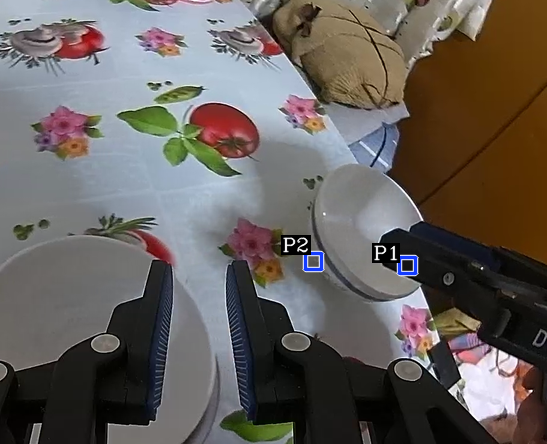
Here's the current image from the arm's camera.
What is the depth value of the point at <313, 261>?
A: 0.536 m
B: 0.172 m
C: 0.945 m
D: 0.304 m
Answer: D
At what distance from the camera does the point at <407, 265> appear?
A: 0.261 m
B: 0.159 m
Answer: B
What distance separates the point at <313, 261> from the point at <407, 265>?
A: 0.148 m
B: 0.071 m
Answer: A
